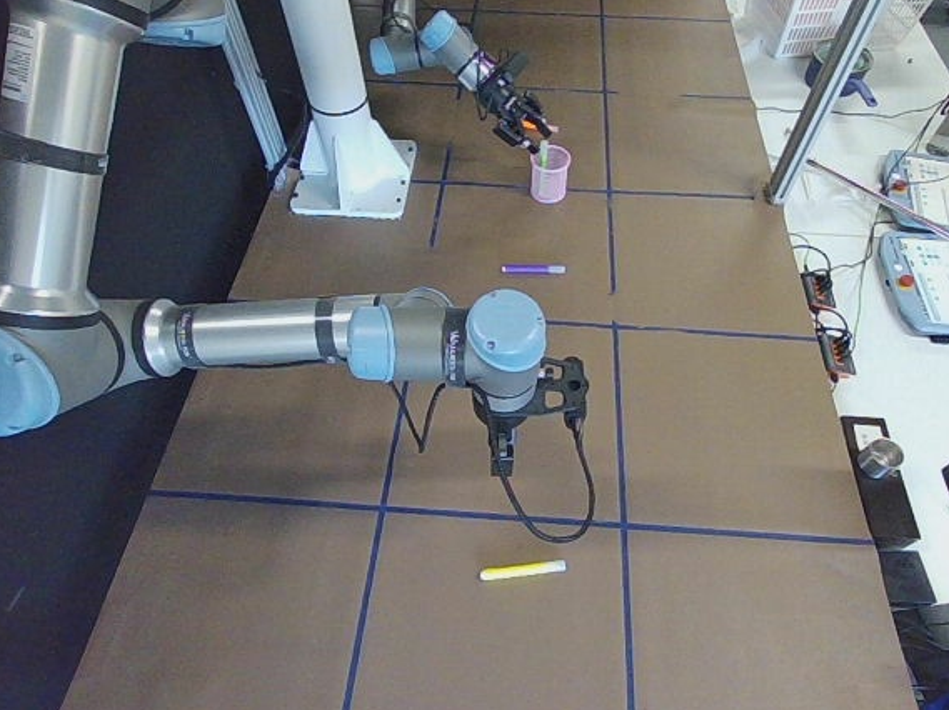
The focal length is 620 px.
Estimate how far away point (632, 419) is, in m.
1.12
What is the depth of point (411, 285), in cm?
129.8
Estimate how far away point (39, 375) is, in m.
0.57
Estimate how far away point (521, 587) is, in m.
0.95
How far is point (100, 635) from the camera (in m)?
0.91
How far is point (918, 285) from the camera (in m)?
1.40
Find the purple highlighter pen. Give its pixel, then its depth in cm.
(506, 269), 132.1 cm
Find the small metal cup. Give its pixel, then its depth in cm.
(881, 457), 109.1 cm
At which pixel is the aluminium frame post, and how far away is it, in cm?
(853, 32), 110.0 cm
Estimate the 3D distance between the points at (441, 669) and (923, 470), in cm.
96.0
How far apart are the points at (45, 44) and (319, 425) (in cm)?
71.6
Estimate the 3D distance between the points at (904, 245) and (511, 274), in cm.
95.7
